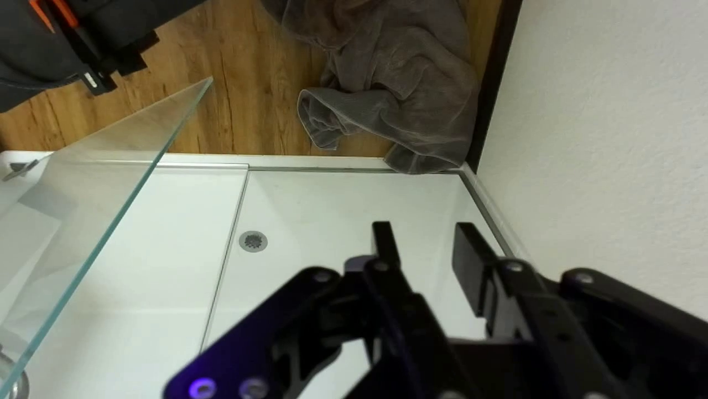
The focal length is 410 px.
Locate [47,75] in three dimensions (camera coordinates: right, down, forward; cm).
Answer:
(-35.6, -14.6, 47.1)

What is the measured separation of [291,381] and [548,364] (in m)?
0.059

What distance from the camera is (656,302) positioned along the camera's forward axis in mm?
110

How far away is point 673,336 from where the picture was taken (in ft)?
0.314

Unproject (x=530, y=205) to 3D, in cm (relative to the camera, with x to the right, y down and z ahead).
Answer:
(46.1, 1.0, 106.5)

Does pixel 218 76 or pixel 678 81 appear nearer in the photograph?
pixel 678 81

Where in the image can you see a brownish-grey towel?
[421,83]

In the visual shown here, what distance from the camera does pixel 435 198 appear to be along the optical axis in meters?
1.440

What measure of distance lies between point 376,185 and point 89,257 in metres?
1.026

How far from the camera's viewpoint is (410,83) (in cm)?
126.8

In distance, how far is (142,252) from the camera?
1.211 m

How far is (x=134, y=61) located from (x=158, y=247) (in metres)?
0.820

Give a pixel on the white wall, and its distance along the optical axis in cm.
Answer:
(614,138), 76.3 cm

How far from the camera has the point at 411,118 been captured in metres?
1.343

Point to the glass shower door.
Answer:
(128, 149)

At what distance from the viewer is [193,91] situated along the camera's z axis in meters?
1.175

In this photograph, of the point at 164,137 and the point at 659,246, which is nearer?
the point at 659,246

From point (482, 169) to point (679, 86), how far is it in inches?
31.13

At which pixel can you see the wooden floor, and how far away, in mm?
(248, 88), 1265 mm

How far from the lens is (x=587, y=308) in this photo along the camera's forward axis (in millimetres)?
115

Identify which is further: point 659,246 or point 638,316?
point 659,246
